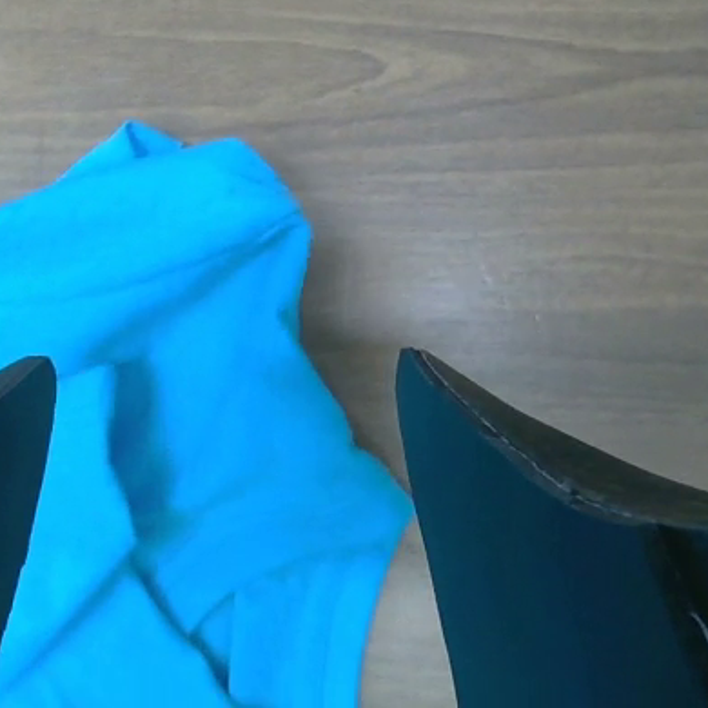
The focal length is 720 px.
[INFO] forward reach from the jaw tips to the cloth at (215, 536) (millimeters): 8
